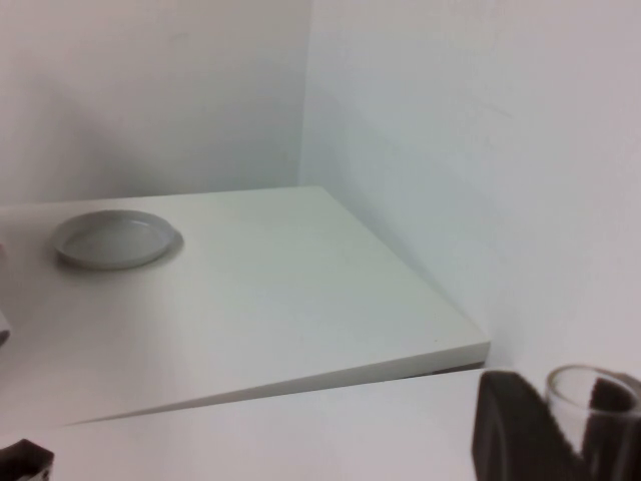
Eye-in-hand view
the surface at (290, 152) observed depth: 1372 millimeters
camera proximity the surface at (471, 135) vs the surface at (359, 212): The surface at (471, 135)
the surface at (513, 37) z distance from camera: 700 millimeters
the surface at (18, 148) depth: 1178 millimeters
